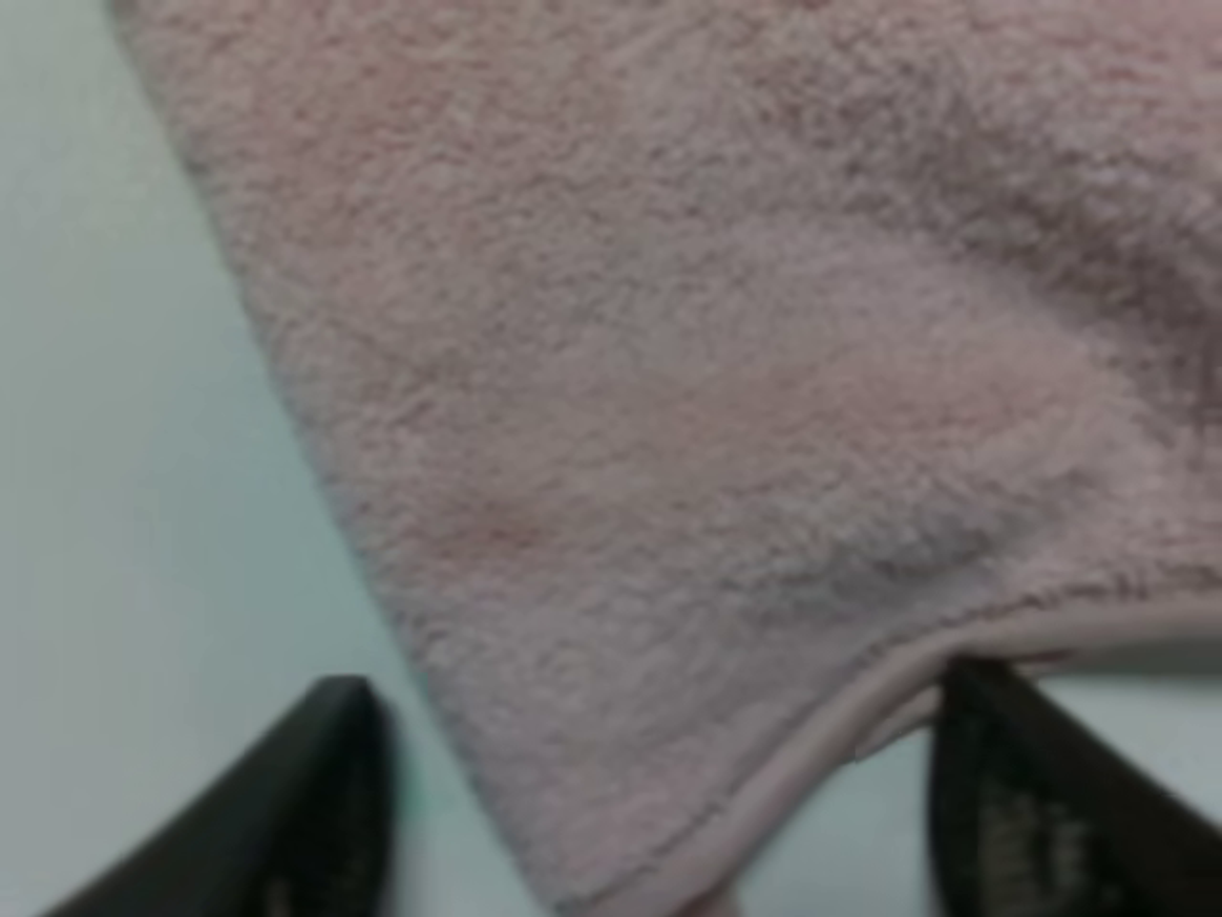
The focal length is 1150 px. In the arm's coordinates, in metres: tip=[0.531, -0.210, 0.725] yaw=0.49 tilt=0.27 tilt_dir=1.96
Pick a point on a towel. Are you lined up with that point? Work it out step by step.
Towel: at (745, 358)
Spot straight below the gripper: (651, 760)
Error right in the image ≈ 0.009 m
Error up in the image ≈ 0.042 m
Image right, in the arm's axes = (cos(yaw), sin(yaw)) = (cos(0.49), sin(0.49)) = (0.882, 0.471)
Image up, in the arm's axes = (-sin(yaw), cos(yaw)) = (-0.471, 0.882)
Move = error right × image right + error up × image up = 0.009 × (0.882, 0.471) + 0.042 × (-0.471, 0.882) = (-0.012, 0.041) m
Target = tip + move = (0.531, -0.210) + (-0.012, 0.041) = (0.519, -0.169) m
Length of the move = √((-0.012)² + 0.041²) = 0.043 m
Lined up (within 0.02 m)? 0.043 ≥ 0.02, so no
